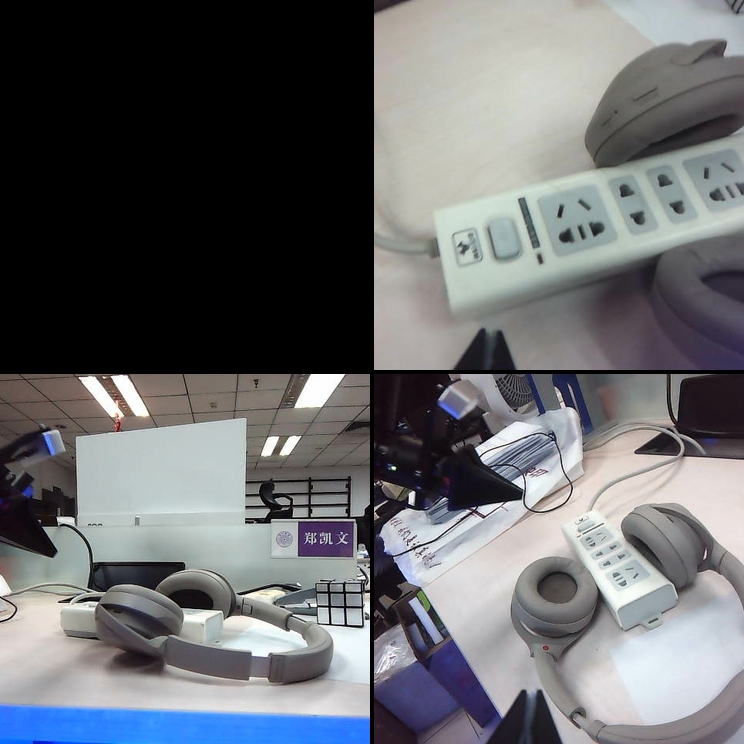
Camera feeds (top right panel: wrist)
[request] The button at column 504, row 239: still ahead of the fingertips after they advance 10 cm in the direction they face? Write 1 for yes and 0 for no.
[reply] 0
